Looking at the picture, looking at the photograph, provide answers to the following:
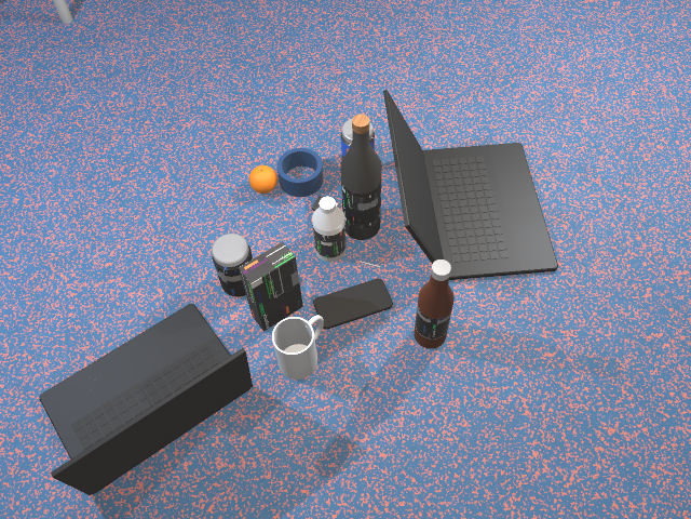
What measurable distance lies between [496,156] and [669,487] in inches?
28.75

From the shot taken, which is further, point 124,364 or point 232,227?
point 232,227

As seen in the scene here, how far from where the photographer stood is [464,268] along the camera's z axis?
1.342 metres

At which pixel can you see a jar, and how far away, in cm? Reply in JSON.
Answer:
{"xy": [229, 262], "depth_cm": 123.3}

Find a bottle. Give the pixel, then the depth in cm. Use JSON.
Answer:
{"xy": [434, 307], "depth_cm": 114.3}

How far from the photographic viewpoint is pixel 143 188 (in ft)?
4.880

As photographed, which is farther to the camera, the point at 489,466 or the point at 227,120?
the point at 227,120

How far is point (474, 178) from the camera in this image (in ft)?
4.798

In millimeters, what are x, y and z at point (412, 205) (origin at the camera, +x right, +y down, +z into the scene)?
(122, -97, 1246)

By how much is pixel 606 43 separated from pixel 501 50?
0.852 feet

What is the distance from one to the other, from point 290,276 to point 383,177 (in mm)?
388

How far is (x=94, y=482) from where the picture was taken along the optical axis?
1.087 m

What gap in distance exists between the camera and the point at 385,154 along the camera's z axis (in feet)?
5.000

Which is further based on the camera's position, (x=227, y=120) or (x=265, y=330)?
(x=227, y=120)

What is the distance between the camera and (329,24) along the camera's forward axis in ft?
5.802

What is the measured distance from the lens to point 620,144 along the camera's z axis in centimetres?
152.2

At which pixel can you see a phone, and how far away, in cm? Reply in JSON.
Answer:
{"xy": [353, 303], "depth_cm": 131.1}

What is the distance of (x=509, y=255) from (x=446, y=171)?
0.241 metres

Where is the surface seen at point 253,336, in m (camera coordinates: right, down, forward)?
(-0.172, 0.144, 1.286)

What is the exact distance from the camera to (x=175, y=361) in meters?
1.248
